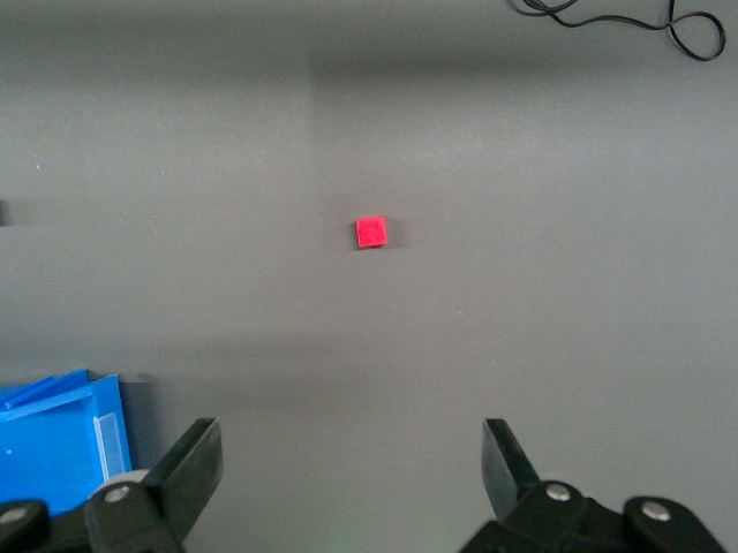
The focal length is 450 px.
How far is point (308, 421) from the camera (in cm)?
66.2
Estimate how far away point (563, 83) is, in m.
0.57
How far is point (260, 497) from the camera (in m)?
0.69
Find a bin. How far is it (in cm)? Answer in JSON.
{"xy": [70, 438], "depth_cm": 67.3}
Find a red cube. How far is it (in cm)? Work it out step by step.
Location: (371, 232)
Endpoints: (370, 217), (373, 247)
Size in the image = sqrt((373 - 370)**2 + (247 - 217)**2) = 30 px
True size ~ 3.9 cm
Depth = focal length * true size / size in the image = 450 * 3.9 / 30 = 58.5 cm
